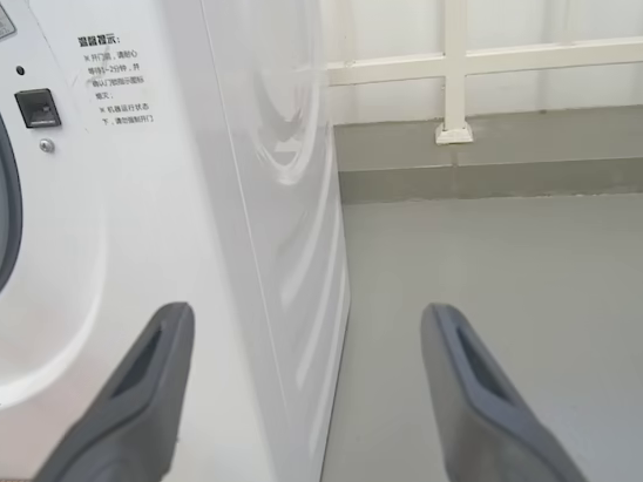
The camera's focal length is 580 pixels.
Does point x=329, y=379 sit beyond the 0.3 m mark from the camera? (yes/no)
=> Yes
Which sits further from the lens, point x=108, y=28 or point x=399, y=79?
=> It would be point x=399, y=79.
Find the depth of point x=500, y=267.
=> 0.877 m, roughly.
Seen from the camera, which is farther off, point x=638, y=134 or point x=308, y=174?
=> That's point x=638, y=134.
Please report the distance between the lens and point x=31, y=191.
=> Depth: 0.339 m.
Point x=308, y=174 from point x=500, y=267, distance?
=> About 0.454 m apart.
